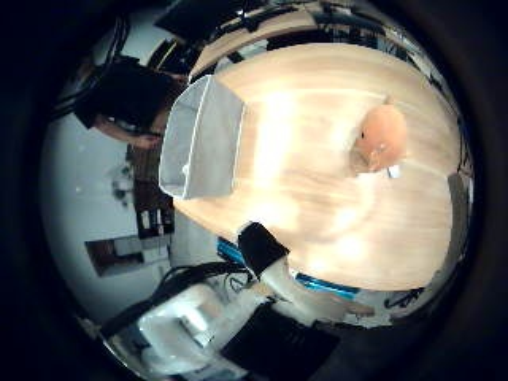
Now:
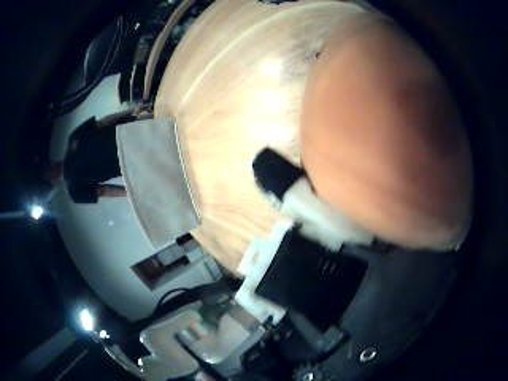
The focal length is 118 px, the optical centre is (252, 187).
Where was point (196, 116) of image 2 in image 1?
[282, 109]
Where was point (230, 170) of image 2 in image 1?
[306, 144]
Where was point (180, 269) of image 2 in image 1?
[133, 264]
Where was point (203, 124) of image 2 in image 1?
[290, 116]
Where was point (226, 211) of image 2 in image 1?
[286, 172]
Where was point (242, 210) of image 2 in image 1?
[306, 168]
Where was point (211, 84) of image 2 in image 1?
[305, 100]
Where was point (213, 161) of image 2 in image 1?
[291, 137]
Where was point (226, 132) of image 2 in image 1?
[310, 125]
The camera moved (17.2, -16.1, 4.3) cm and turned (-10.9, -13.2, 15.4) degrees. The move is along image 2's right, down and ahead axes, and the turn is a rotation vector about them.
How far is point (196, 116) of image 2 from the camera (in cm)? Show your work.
Match in image 1: (282, 109)
Lens distortion: too large to triangulate
Estimated depth ~ 17.7 cm
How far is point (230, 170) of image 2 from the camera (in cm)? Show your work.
Match in image 1: (306, 144)
Lens distortion: small
With the camera's turn undone = (306, 144) rotated by (10.9, 13.2, -15.4) degrees = (331, 86)
Disparity in x = 331 - 230 = 101 px
Pixels from centre = 331 - 252 = 79 px
Depth = (focal length * move right - pixels from centre * move ahead) / disparity = (118 * 17.2 - 79 * 4.3) / 101 = (2029.6 - 339.7) / 101 = 1689.9 / 101 = 16.7 cm
